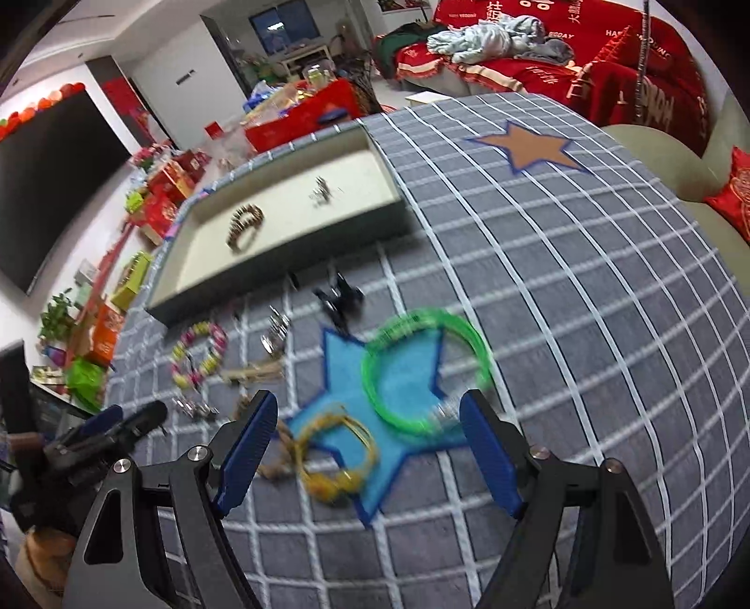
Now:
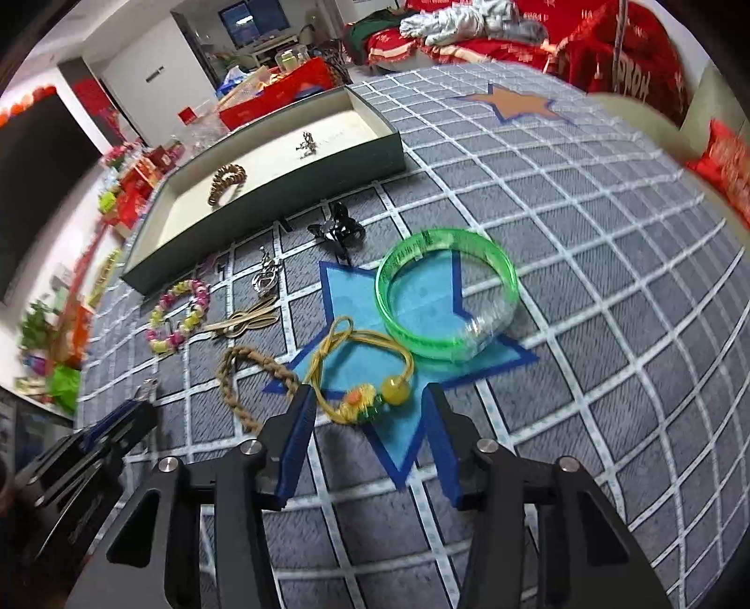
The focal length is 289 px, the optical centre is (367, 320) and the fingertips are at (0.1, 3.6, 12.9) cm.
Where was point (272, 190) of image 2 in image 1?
[282, 250]
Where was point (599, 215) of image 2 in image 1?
[593, 288]
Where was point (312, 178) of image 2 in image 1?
[320, 241]
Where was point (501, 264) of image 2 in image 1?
[479, 349]
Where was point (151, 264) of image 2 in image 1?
[172, 304]
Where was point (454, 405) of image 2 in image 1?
[417, 470]
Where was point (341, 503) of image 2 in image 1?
[321, 533]
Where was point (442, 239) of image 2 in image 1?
[430, 320]
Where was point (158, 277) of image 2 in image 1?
[179, 312]
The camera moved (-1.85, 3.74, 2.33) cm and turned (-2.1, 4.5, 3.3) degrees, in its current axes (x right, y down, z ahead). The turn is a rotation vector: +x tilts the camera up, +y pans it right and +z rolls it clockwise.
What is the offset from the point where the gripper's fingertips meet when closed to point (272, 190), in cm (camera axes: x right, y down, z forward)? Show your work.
Same point in image 1: (282, 250)
Lens distortion: too large to triangulate
Depth by eye: about 19.6 cm
Right of the camera: about -7.3 cm
Down from the camera: about -9.9 cm
From the fingertips = (right, down, depth) - fingertips = (-7.3, -9.9, 19.6) - (0.1, 3.6, 12.9) = (-7.4, -13.5, 6.7) cm
Would the fingertips close on that exact spot? no
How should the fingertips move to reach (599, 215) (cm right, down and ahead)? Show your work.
Same point in image 1: (593, 288)
Lens distortion: too large to triangulate
Depth by eye: about 14.7 cm
Right of the camera: about 16.7 cm
Down from the camera: about -7.5 cm
From the fingertips = (right, down, depth) - fingertips = (16.7, -7.5, 14.7) - (0.1, 3.6, 12.9) = (16.6, -11.1, 1.8) cm
Would the fingertips close on that exact spot? no
